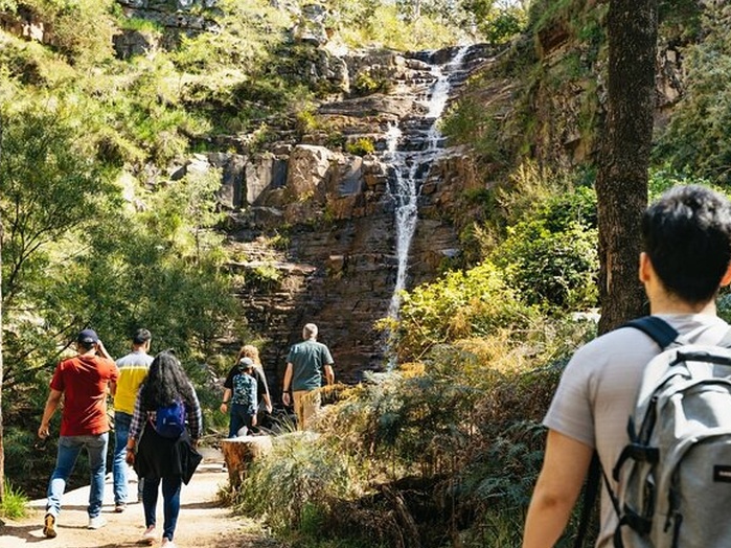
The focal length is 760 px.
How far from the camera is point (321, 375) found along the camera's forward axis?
33.4ft

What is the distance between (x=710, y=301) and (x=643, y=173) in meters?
3.39

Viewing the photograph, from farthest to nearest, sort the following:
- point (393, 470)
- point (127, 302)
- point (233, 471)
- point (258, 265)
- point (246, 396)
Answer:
point (258, 265) → point (127, 302) → point (246, 396) → point (233, 471) → point (393, 470)

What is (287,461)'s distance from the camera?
683 centimetres

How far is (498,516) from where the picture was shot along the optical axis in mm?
5198

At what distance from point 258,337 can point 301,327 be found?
121 centimetres

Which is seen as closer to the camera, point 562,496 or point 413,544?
point 562,496

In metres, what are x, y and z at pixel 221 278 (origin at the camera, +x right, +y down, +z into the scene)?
(-3.64, 0.12, 19.00)

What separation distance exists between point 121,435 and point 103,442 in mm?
676

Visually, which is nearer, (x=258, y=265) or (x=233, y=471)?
(x=233, y=471)

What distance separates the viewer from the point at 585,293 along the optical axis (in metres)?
11.7

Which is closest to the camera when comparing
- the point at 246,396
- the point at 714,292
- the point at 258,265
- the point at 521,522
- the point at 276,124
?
the point at 714,292

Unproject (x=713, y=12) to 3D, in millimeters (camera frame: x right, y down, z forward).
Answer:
(6463, -4869, 14414)

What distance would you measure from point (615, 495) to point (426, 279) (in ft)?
58.4

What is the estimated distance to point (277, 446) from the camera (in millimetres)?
7539

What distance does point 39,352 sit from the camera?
1173cm

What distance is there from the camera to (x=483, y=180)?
65.3 ft

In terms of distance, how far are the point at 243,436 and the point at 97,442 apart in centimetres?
239

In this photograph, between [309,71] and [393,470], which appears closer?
[393,470]

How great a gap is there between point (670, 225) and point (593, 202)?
38.7 feet

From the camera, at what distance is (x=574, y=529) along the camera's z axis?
4.81 meters

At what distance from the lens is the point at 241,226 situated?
2343cm

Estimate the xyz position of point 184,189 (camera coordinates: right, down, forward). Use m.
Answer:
(-5.09, -2.37, 21.14)
